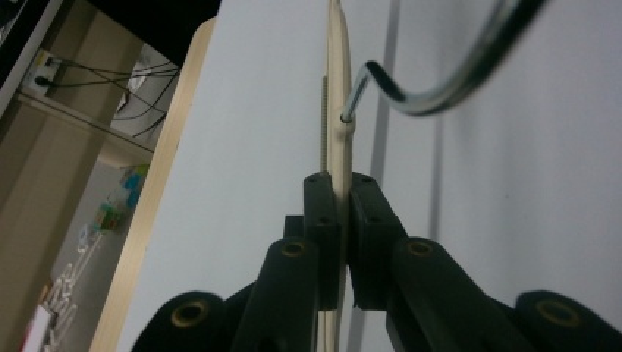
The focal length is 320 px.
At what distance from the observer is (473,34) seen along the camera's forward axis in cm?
24.4

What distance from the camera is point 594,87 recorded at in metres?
0.189

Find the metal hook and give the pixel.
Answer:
(439, 100)

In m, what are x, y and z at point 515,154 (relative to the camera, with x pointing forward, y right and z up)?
(0.199, 0.129, 0.014)

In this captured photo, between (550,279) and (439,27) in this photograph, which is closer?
(550,279)

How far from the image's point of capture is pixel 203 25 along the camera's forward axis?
0.561m

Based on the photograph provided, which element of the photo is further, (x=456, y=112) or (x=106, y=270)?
(x=106, y=270)

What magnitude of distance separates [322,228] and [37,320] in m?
2.527

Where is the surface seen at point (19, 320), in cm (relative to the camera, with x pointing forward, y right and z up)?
(122.5, -112.6, -55.8)

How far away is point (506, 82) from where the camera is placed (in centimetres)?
21.8

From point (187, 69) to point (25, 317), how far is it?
1362 millimetres

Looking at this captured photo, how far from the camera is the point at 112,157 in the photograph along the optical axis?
1.802 meters

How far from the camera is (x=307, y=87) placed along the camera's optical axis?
32.6 cm

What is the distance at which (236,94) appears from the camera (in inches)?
15.40

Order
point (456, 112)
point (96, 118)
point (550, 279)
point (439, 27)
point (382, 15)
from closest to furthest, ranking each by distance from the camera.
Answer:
1. point (550, 279)
2. point (456, 112)
3. point (439, 27)
4. point (382, 15)
5. point (96, 118)

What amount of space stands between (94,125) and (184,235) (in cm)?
139.7

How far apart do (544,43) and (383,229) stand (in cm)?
21.9

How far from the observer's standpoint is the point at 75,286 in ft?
5.843
